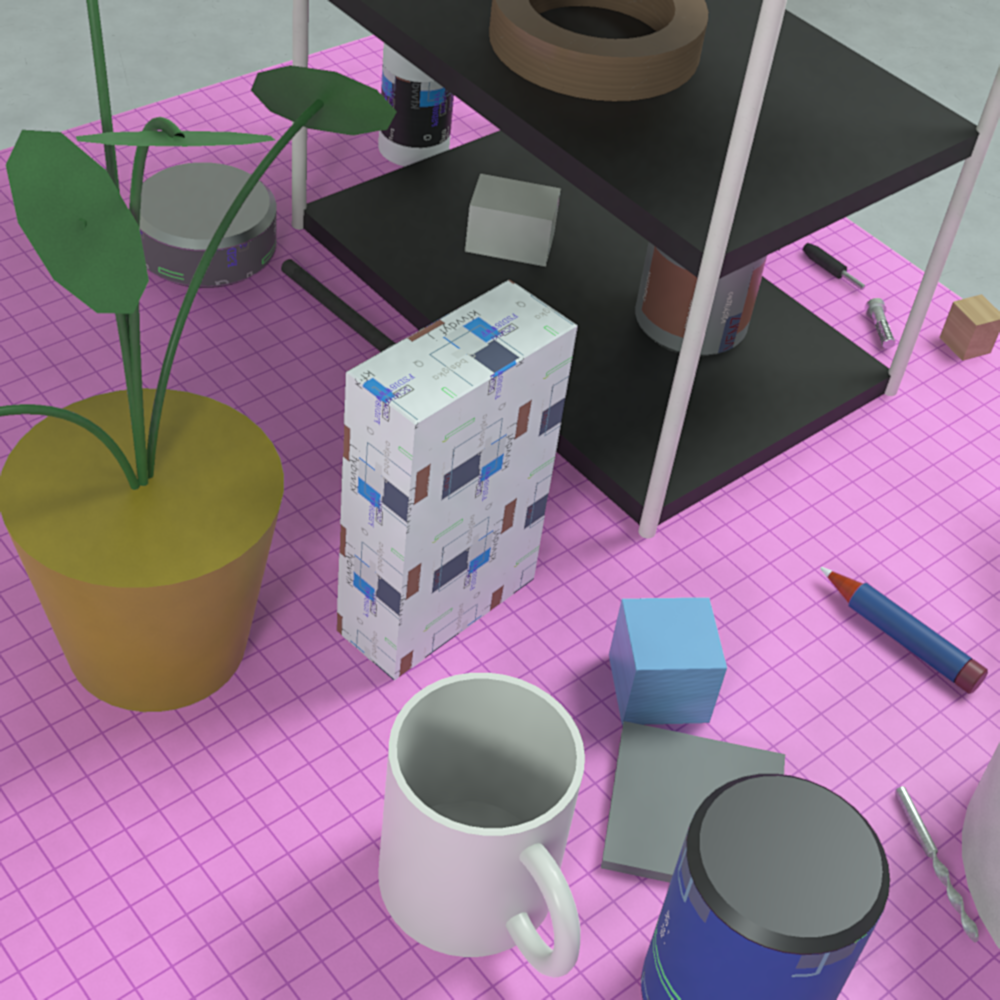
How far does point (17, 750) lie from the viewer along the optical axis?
694 millimetres

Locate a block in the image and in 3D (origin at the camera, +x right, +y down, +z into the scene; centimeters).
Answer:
(512, 219), at (0.7, -16.5, 93.1)

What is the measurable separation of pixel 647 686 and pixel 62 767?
0.855 feet

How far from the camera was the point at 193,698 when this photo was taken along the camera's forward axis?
0.716 meters

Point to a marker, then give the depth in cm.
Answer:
[910,632], 77.6 cm

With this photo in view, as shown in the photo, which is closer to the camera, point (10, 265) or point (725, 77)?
point (725, 77)

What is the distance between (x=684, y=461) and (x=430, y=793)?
0.254 metres

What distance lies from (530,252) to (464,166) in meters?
0.105

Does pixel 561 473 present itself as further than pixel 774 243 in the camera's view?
Yes

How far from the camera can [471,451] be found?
2.195ft

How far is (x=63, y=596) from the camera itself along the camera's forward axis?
645mm

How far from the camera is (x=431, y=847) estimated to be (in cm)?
59.7

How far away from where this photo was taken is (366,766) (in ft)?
2.317

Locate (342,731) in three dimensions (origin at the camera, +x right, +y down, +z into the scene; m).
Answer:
(-0.071, 0.105, 0.718)

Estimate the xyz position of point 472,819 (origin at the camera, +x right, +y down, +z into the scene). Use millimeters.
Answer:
(-12, 139, 688)

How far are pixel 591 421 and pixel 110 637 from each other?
307mm

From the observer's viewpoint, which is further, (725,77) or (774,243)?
(725,77)

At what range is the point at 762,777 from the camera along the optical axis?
1.931 feet

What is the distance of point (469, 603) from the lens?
0.753 metres
